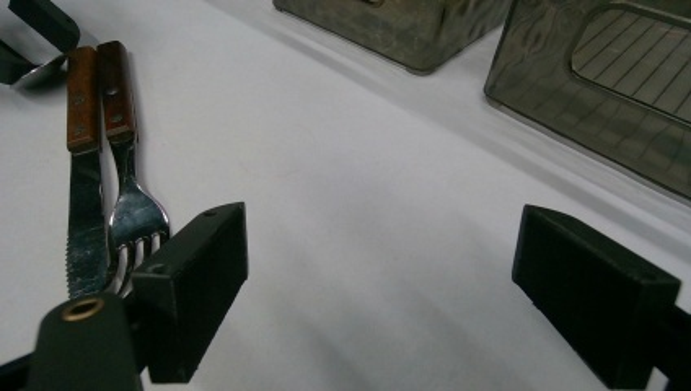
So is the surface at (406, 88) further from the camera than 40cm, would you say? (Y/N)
N
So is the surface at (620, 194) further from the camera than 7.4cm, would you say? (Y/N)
Y
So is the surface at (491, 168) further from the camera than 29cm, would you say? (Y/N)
N
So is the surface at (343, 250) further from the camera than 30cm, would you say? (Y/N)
N
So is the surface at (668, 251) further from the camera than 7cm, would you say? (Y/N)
Y
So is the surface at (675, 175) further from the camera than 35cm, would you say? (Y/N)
N
